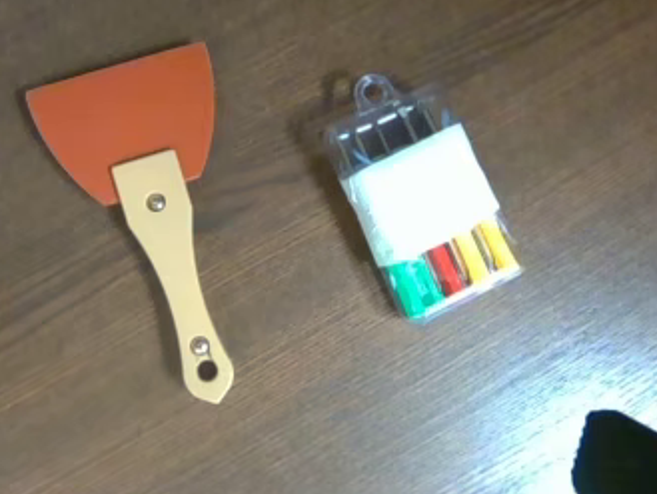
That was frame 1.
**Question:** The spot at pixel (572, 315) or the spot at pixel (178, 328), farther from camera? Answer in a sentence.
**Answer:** Of the spot at pixel (572, 315) and the spot at pixel (178, 328), the more remote from the camera is the spot at pixel (572, 315).

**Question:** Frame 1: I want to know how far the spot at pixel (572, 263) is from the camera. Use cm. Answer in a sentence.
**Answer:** The depth at the spot at pixel (572, 263) is 37.6 centimetres.

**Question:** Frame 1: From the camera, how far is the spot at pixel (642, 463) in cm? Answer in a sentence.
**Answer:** In camera coordinates, the spot at pixel (642, 463) has a depth of 8.5 centimetres.

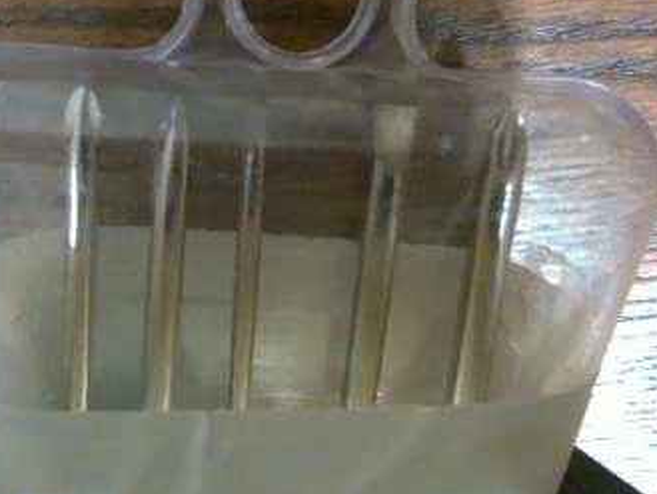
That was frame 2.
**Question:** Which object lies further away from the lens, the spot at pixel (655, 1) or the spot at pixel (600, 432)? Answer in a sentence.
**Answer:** Comparing the spot at pixel (655, 1) with the spot at pixel (600, 432), the object at greater depth is the spot at pixel (600, 432).

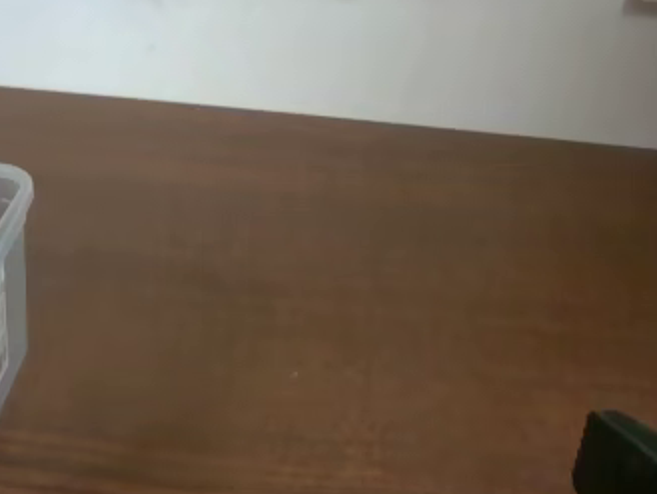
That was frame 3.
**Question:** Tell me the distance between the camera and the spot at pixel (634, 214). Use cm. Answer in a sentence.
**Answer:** In camera coordinates, the spot at pixel (634, 214) has a depth of 55.6 centimetres.

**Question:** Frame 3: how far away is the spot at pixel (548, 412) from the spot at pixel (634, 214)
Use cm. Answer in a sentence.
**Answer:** The vector from the spot at pixel (634, 214) to the spot at pixel (548, 412) has a length of 26.8 centimetres.

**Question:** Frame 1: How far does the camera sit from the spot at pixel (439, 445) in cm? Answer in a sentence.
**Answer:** Looking through the camera, the spot at pixel (439, 445) is about 35.5 centimetres away.

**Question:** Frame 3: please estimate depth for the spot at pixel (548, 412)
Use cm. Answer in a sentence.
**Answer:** The depth of the spot at pixel (548, 412) is 35.4 centimetres.

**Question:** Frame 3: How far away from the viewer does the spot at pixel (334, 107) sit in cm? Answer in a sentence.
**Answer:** The picture puts the spot at pixel (334, 107) at a depth of 62.8 centimetres.

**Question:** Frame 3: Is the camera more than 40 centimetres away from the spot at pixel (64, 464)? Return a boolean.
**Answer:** false

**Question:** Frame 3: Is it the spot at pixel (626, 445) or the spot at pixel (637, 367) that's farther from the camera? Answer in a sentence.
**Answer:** Of the spot at pixel (626, 445) and the spot at pixel (637, 367), the one sitting further away is the spot at pixel (637, 367).

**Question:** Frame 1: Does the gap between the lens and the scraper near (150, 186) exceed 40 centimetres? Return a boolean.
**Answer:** false

